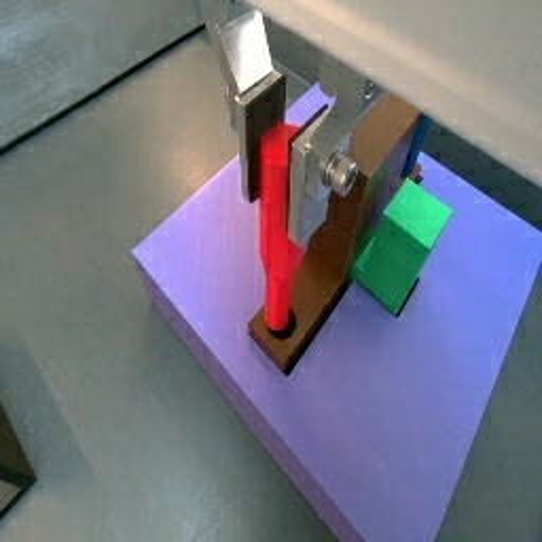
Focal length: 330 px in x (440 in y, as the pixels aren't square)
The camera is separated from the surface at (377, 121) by 0.185 meters.
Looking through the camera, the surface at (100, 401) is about 0.247 meters away.
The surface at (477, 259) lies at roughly 0.243 meters from the camera.
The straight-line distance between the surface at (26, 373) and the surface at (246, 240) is 0.189 meters.
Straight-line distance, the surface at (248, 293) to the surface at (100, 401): 0.130 meters.
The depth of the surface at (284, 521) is 0.215 meters.
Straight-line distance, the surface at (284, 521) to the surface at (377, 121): 0.196 meters.
